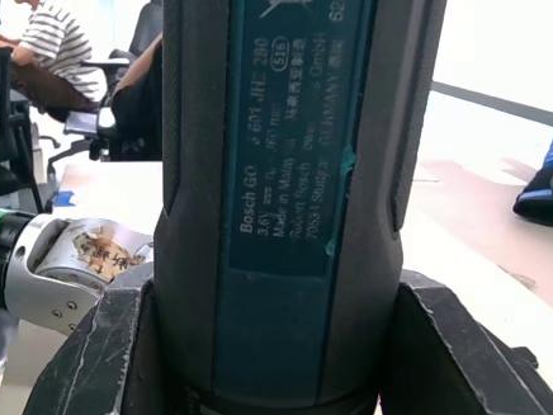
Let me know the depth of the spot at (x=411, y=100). approx. 2.5 in
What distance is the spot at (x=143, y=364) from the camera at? approx. 2.6 in
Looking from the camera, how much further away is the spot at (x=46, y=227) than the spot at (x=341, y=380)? approx. 7.1 in
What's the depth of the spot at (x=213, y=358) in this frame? approx. 2.8 in
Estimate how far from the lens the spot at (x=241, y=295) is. approx. 2.6 in
